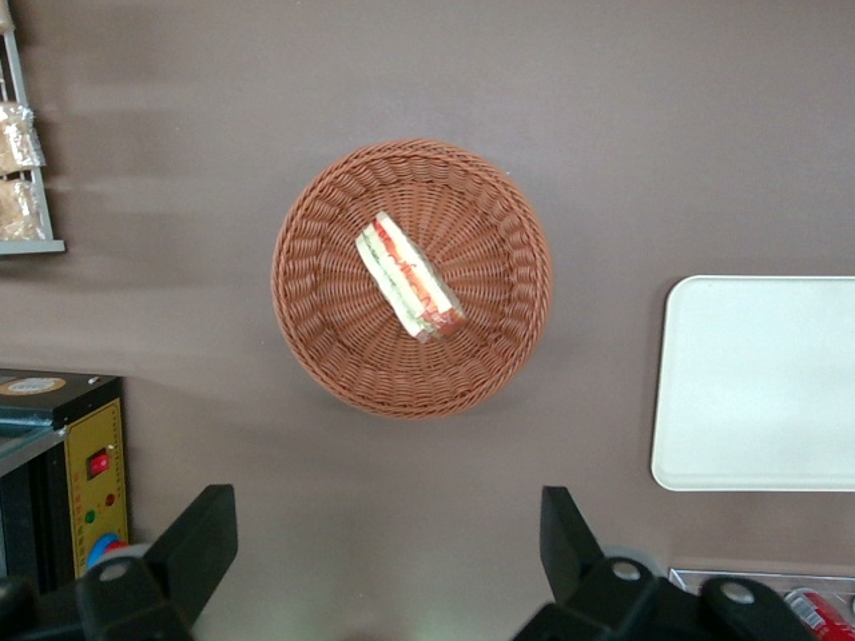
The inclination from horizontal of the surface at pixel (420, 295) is 37°.
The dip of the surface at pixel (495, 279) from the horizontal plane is 3°.
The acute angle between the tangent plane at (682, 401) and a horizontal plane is 0°.
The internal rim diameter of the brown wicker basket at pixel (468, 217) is 275 millimetres.
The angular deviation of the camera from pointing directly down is 10°.
